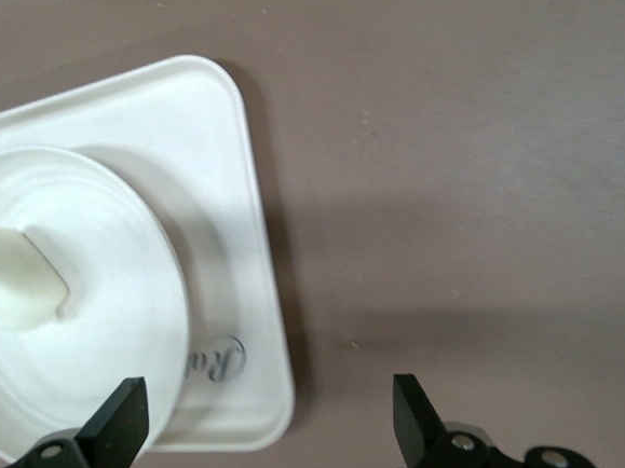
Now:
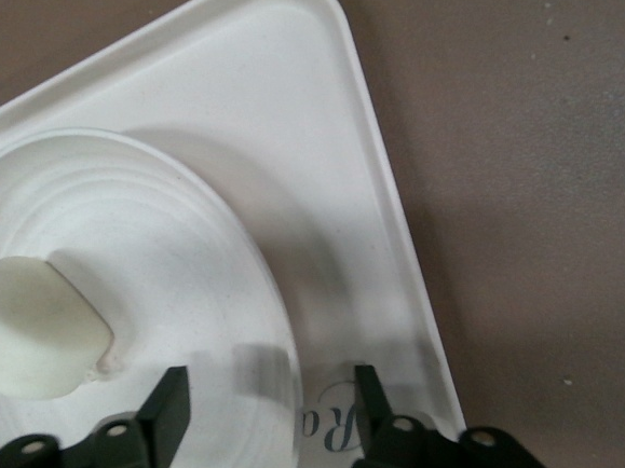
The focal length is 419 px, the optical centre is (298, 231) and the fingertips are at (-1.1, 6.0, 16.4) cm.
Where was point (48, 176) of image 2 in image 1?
[28, 172]
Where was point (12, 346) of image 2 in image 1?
out of view
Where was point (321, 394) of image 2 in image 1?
[209, 341]
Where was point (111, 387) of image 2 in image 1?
[64, 329]
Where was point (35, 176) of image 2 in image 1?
[18, 170]
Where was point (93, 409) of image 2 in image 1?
[49, 344]
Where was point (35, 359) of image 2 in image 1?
[11, 304]
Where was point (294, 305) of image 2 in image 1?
[195, 278]
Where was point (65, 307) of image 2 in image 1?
[35, 269]
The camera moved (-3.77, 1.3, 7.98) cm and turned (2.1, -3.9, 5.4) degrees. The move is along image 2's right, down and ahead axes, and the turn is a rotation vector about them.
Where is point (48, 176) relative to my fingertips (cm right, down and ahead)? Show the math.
Same point in image 1: (28, 172)
Lens distortion: small
Corrected for the turn = (28, 172) rotated by (-2.1, 3.9, -5.4) degrees = (64, 213)
Disparity in y = 213 - 176 = 37 px
Pixels from centre = 213 - 231 = -18 px
Depth = (focal length × move down - pixels from centre × move ahead) / disparity = (419 × 1.3 - (-18) × 7.98) / 37 = (544.7 - (-143.64)) / 37 = 688.34 / 37 = 18.6 cm
Right of the camera = (x - centre x) × depth / focal length = (48 - 298) × 18.6 / 419 = -11.1 cm
Down from the camera = (y - centre y) × depth / focal length = (176 - 231) × 18.6 / 419 = -2.4 cm
From the fingertips = (right, down, depth) - fingertips = (-11.1, -2.4, 18.6) - (-1.1, 6.0, 16.4) = (-10.0, -8.4, 2.2) cm
Would the fingertips close on that exact spot? no
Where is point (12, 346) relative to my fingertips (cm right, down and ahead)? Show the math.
Same point in image 1: out of view, so can't triangulate
Depth by eye ≈ 15.7 cm
Right of the camera ≈ -10.9 cm
Down from the camera ≈ 4.4 cm
From the fingertips = (right, down, depth) - fingertips = (-10.9, 4.4, 15.7) - (-1.1, 6.0, 16.4) = (-9.8, -1.6, -0.7) cm
Would the fingertips close on that exact spot? no
